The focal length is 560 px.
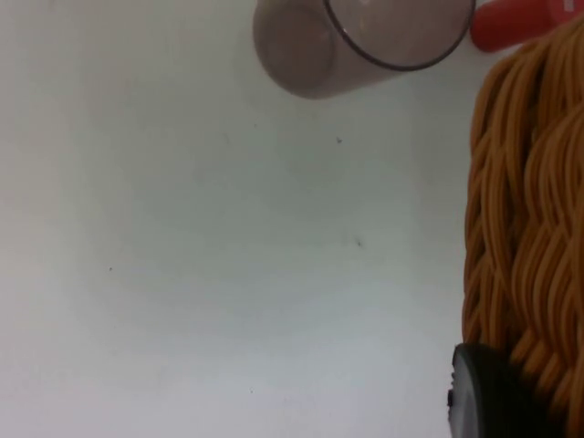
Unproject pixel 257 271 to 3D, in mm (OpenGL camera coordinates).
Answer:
(-20, -23, -301)

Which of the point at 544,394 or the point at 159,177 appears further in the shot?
the point at 159,177

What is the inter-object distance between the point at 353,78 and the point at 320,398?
0.18 metres

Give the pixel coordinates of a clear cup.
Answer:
(355, 41)

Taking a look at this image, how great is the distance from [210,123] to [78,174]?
69mm

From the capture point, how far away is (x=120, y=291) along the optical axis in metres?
0.27

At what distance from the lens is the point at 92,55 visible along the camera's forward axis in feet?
0.87

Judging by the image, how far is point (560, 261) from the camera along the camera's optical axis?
8.8 cm

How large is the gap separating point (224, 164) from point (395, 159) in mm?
103

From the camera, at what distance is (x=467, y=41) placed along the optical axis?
0.34 m

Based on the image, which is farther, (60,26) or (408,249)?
(408,249)

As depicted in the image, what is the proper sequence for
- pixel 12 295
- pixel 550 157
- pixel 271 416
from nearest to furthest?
pixel 550 157, pixel 12 295, pixel 271 416

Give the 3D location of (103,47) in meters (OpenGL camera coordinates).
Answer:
(-0.090, 0.085, -0.266)

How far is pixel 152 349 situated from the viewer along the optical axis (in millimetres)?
281

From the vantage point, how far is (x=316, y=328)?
1.035ft

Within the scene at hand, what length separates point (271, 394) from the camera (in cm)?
30.7

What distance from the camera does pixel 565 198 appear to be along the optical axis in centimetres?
8.8

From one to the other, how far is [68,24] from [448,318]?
10.43 inches
